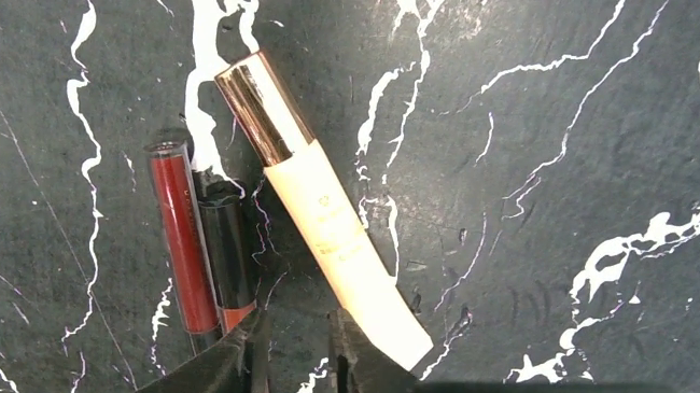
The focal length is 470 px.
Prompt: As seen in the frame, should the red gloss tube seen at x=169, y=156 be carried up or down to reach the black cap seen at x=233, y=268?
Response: down

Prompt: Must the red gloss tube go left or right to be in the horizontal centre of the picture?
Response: right

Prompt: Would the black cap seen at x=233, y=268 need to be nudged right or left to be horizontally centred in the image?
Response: right

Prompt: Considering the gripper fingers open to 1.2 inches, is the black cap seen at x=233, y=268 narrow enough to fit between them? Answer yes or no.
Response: yes

